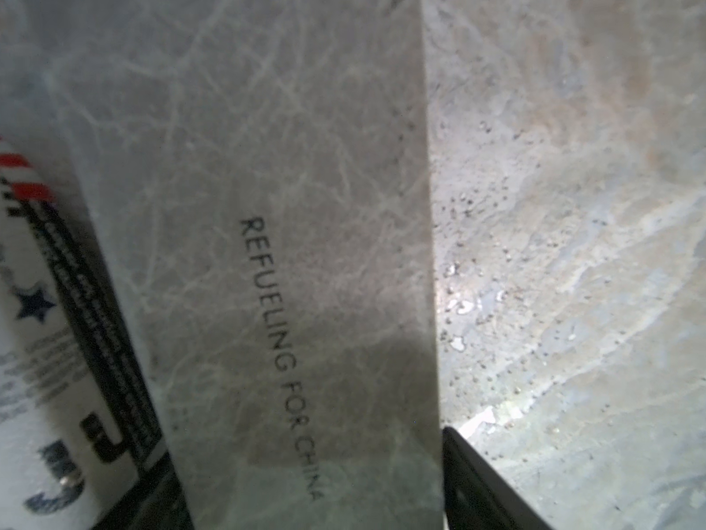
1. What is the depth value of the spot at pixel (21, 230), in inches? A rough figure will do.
The distance between the lens and the spot at pixel (21, 230) is 2in.
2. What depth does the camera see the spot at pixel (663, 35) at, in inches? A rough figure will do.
The range from the camera to the spot at pixel (663, 35) is 4in.
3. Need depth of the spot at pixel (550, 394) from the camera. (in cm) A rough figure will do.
In this image, the depth of the spot at pixel (550, 394) is roughly 12cm.
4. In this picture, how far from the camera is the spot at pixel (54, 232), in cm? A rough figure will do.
Relative to the camera, the spot at pixel (54, 232) sits at a depth of 6cm.
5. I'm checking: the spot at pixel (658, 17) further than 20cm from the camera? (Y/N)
N.
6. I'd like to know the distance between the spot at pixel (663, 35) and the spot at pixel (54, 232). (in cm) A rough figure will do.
Going straight from the spot at pixel (663, 35) to the spot at pixel (54, 232) covers 16cm.
